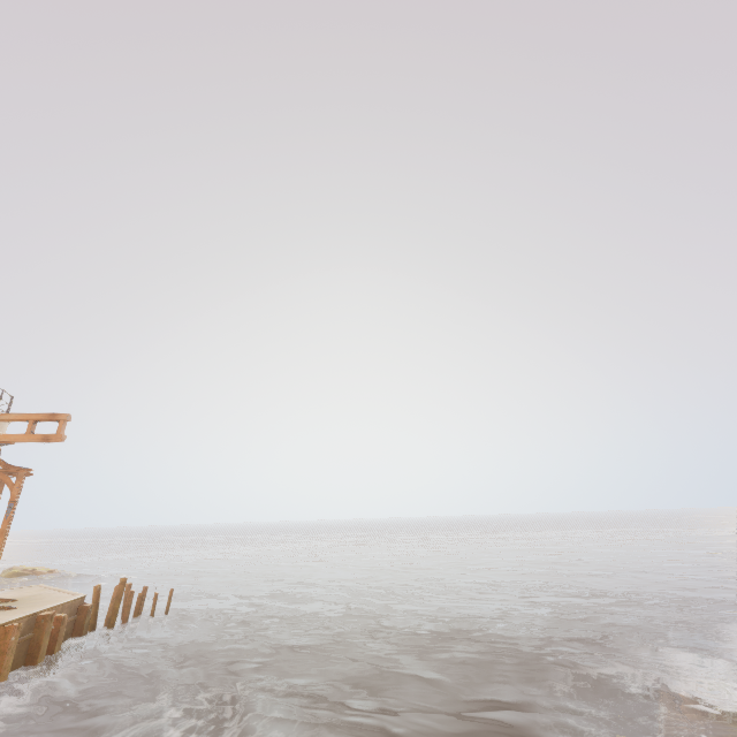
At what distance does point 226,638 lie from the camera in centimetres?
1759

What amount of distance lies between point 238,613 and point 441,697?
1577 centimetres

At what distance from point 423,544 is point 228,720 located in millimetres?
67071

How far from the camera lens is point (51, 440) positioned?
1327cm

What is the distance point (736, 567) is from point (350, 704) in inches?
1606

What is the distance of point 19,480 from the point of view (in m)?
14.8

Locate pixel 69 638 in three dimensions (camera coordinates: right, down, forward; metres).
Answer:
(-12.06, 10.89, 14.87)

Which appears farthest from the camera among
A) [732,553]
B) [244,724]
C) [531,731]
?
[732,553]

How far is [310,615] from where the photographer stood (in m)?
21.3

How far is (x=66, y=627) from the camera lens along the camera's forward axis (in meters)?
14.6

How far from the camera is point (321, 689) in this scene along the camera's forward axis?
12047mm

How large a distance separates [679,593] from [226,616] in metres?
28.4

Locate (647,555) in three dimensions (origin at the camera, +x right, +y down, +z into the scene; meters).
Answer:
(32.59, 21.84, 43.00)

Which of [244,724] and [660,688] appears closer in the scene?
[244,724]

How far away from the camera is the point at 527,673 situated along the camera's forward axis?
41.8 ft

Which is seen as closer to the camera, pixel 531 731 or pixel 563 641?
pixel 531 731

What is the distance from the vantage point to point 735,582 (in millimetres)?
26625

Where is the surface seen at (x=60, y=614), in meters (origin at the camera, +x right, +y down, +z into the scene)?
(-11.74, 9.37, 14.04)

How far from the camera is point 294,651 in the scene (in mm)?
15609

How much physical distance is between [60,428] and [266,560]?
45616 mm

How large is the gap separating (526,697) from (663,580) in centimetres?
2513

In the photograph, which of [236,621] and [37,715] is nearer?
[37,715]

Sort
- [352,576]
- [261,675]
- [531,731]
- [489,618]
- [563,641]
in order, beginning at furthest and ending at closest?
1. [352,576]
2. [489,618]
3. [563,641]
4. [261,675]
5. [531,731]
